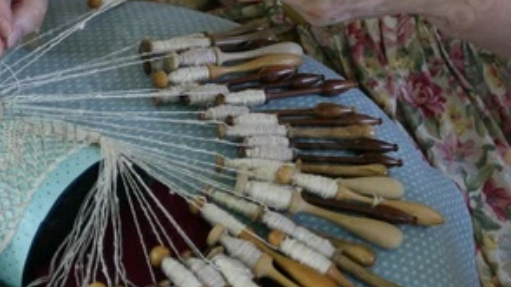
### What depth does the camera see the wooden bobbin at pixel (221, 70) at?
88.9cm.

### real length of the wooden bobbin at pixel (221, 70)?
9.5cm.

